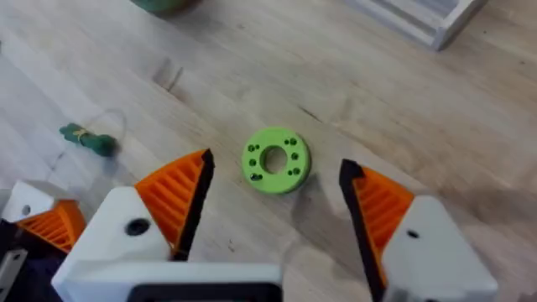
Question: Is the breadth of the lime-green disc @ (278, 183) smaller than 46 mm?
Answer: no

